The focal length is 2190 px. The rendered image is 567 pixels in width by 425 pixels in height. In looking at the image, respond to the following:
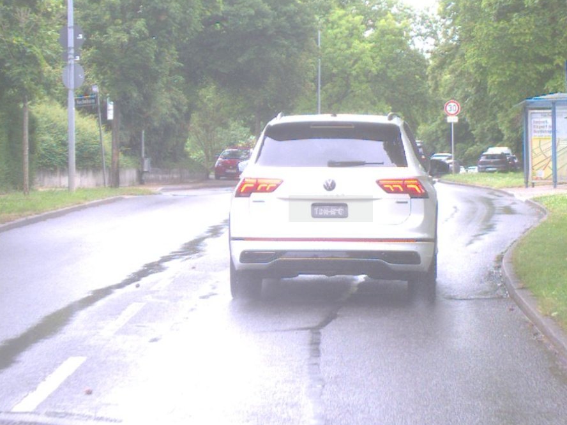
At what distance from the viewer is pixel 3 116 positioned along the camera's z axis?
2005 inches

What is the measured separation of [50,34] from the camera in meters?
43.7

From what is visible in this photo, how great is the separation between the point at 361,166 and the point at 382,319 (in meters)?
1.32

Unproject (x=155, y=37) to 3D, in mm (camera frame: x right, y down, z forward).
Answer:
(-3318, -4484, 56454)

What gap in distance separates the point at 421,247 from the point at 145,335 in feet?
10.6

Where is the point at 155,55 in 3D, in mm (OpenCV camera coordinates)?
(-3259, -3995, 55714)

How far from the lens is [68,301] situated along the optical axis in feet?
61.5

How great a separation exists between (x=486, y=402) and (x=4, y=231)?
18.9 m

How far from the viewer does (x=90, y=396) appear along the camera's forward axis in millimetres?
12248

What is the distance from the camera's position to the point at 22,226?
105 ft

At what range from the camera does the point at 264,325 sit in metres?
17.9

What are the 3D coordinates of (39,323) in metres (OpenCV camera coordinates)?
(-1.87, 0.84, 16.77)

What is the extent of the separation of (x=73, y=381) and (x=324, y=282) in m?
5.28

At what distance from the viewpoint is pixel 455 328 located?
53.8 feet

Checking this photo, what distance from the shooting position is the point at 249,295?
18102 millimetres

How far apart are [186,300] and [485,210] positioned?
2704mm

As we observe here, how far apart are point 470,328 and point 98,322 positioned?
2813 mm

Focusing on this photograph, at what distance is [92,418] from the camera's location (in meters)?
11.3
